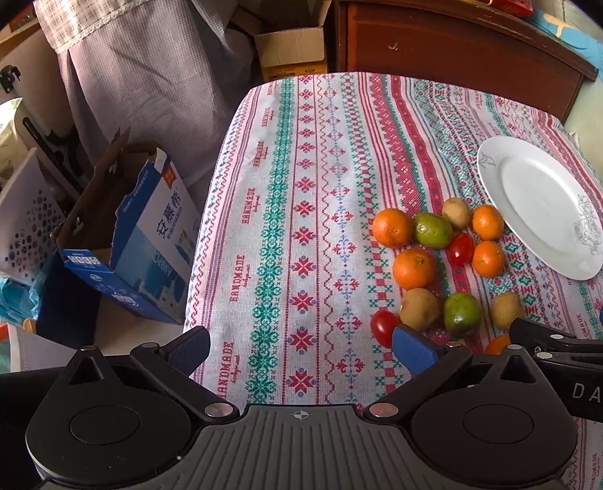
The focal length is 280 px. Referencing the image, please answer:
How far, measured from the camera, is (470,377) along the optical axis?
0.255 ft

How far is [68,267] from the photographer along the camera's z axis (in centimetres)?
34.5

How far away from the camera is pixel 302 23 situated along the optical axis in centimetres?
54.8

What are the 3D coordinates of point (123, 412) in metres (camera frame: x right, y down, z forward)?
(-0.044, 0.037, 0.051)

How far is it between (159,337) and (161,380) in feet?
1.792

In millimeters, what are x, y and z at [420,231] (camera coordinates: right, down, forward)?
(92, -22, 206)

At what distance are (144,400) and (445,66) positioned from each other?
0.476 meters

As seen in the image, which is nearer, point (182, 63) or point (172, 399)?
point (172, 399)

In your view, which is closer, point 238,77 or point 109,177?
point 109,177

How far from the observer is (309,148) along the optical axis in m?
0.284

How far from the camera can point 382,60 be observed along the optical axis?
0.315 metres

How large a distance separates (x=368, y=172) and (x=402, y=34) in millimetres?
237

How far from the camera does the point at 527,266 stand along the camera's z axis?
0.200 metres

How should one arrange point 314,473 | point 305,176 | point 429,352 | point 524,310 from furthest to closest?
point 305,176 → point 524,310 → point 429,352 → point 314,473

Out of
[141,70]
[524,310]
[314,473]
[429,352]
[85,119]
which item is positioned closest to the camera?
[314,473]

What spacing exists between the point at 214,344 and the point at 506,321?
0.696ft

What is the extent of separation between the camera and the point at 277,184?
0.257 meters

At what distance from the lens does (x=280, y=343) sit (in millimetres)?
184

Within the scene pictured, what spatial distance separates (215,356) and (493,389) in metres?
0.166

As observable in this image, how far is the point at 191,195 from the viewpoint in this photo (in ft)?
1.870

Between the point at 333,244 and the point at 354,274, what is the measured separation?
3.1cm

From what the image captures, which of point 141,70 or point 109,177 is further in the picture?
point 109,177

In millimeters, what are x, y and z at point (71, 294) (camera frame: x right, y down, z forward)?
(-494, 73, 449)
